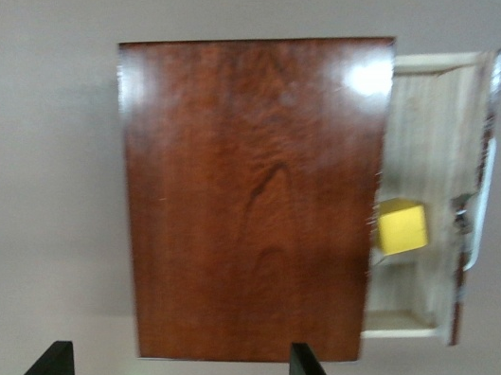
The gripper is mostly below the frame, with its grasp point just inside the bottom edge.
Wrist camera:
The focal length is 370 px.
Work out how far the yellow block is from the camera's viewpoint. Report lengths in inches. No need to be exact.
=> Its depth is about 16 in.
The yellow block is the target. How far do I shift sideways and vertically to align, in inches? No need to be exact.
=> Translate 9 in right and 1 in up.
